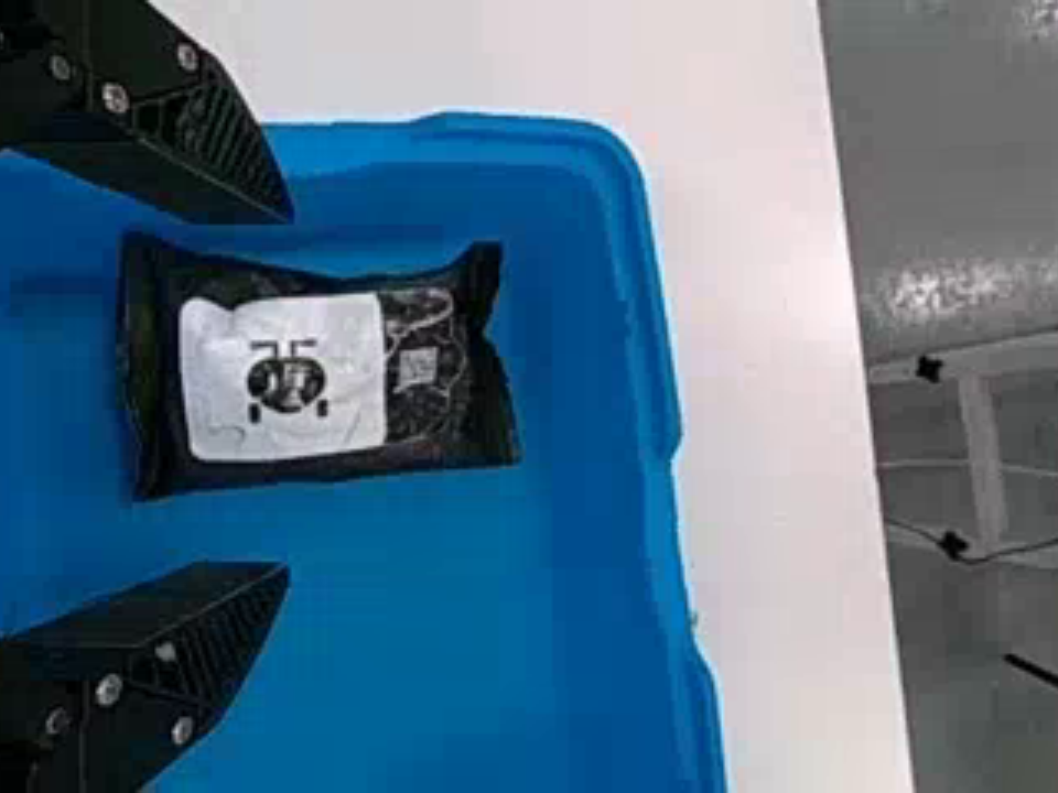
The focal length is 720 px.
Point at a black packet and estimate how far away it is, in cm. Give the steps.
Location: (309, 378)
Endpoints: (120, 368), (482, 337)
Span in pixels = √((482 − 120)² + (368 − 337)²) = 363 px
True span ≈ 12.1 cm
Depth = focal length × true span / span in pixels = 720 × 12.1 / 363 = 24.0 cm
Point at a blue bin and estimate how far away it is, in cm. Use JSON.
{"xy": [484, 665], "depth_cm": 30.2}
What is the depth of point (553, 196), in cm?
26.7
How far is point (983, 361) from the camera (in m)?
0.998
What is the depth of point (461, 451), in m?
0.272
